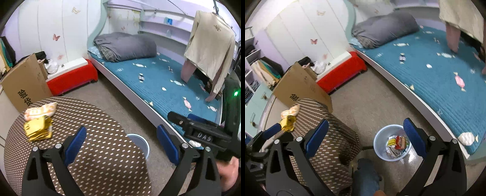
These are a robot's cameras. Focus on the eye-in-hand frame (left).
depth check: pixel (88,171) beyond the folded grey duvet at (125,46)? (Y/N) N.
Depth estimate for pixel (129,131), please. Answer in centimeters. Roughly 94.5 cm from the viewpoint.
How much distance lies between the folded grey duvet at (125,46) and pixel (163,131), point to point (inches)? Around 46.6 in.
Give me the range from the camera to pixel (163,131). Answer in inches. It's roughly 3.7 in from the lens.
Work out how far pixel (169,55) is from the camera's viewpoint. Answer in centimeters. 137.9 cm, roughly.
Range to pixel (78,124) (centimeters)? Somewhere near 22.1 cm.
